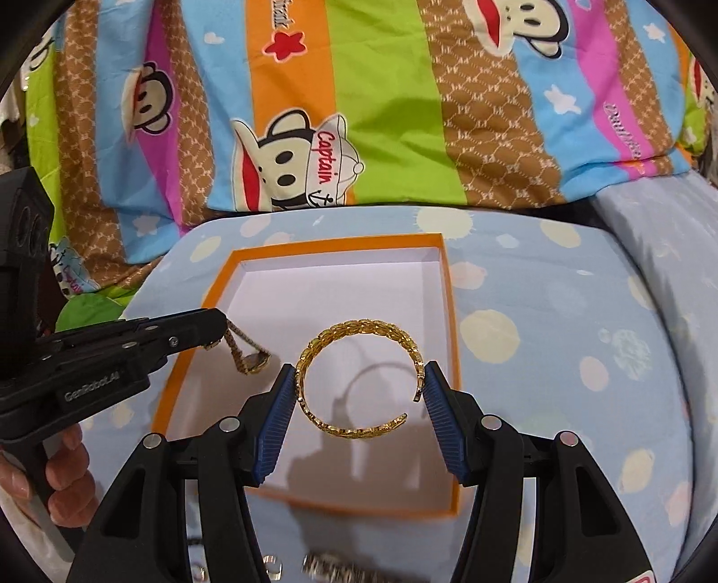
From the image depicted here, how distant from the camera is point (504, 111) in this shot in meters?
0.28

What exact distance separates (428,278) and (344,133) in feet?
0.86

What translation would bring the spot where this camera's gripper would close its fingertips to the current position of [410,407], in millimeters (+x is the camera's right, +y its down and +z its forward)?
(31, 32, 39)

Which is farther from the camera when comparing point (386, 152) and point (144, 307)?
point (386, 152)

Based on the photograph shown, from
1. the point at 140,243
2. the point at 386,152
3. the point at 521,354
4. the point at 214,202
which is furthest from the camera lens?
the point at 140,243

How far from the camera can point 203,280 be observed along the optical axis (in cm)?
29.8

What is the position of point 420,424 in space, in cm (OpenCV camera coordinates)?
(3.8, 7.7, 16.0)

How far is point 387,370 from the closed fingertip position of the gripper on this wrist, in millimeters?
64

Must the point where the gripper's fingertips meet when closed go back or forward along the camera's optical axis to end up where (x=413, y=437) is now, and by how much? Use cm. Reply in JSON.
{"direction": "forward", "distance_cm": 2.7}

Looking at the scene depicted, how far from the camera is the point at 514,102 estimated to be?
0.27m

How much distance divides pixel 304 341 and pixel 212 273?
0.569 ft

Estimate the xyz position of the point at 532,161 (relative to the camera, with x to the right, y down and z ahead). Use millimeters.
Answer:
(212, -174, 263)

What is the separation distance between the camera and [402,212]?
1.004ft

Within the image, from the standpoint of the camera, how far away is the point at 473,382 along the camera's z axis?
171 millimetres

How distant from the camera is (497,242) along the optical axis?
25.2 cm

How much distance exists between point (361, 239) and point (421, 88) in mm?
258

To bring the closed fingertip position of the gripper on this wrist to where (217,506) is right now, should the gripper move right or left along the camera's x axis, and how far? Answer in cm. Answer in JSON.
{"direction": "left", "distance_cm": 3.1}

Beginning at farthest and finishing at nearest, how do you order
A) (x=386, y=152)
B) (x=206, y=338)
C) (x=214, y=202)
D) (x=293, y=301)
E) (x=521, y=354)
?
(x=214, y=202) > (x=386, y=152) > (x=293, y=301) > (x=521, y=354) > (x=206, y=338)

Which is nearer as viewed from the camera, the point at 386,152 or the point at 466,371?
the point at 466,371

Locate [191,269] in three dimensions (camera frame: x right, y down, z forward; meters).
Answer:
(-0.225, -0.044, 0.321)

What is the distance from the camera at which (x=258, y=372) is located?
0.669 feet

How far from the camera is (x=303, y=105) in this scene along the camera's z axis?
1.095 feet

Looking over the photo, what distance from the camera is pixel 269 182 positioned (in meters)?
0.37

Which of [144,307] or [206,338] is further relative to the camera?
[144,307]

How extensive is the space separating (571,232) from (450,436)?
0.978 ft

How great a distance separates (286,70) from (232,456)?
47.3 cm

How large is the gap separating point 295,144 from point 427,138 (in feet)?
0.63
